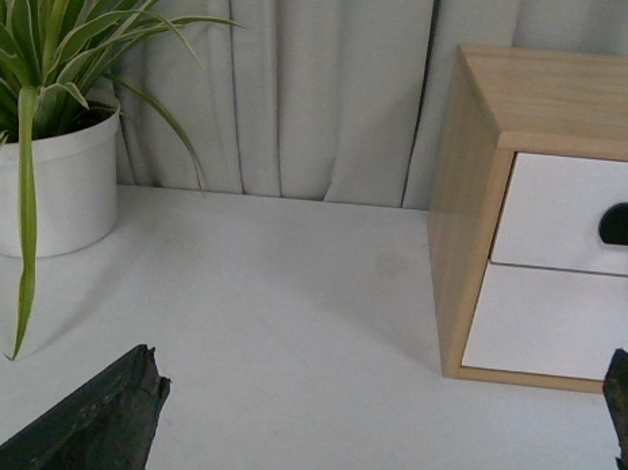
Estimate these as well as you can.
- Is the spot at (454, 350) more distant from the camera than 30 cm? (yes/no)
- yes
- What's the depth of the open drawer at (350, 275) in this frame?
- I don't see any open drawer in this image.
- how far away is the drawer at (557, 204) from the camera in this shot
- about 34.0 cm
